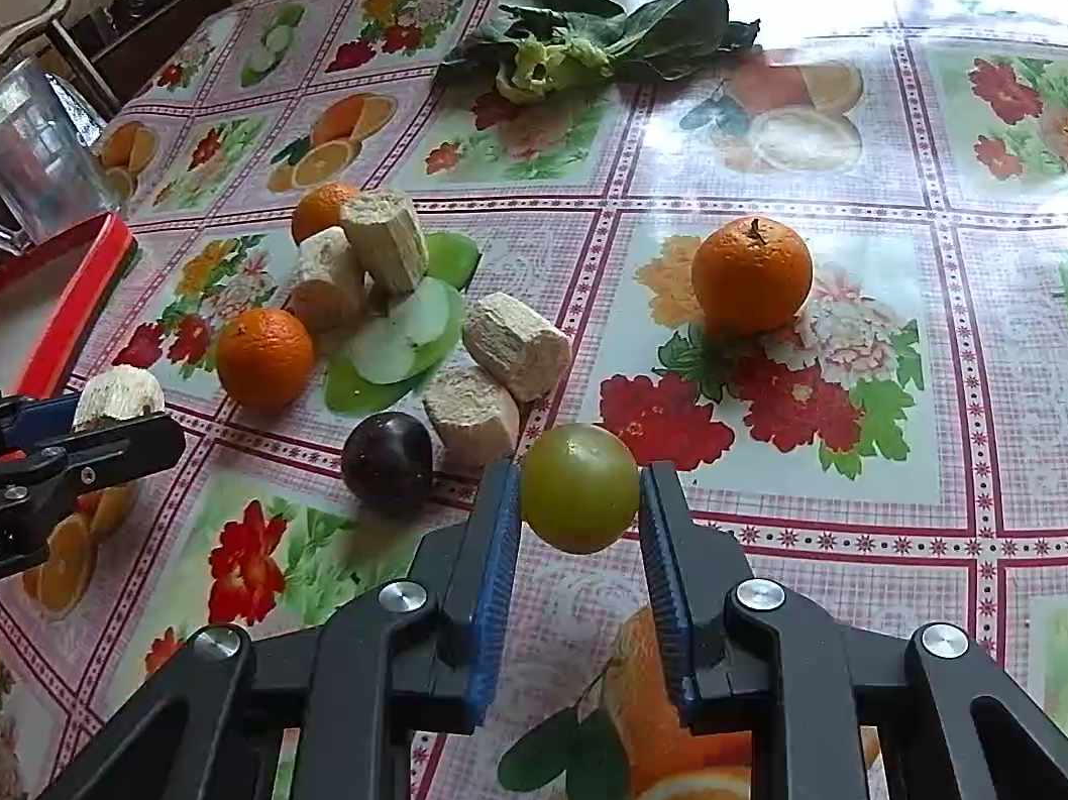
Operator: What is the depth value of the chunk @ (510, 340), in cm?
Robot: 17.1cm
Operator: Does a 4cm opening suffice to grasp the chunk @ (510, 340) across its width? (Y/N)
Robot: Y
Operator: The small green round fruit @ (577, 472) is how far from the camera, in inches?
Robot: 4.5in
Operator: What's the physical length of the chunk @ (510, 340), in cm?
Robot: 3.4cm
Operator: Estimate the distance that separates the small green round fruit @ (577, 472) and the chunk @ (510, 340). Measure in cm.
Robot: 6.4cm
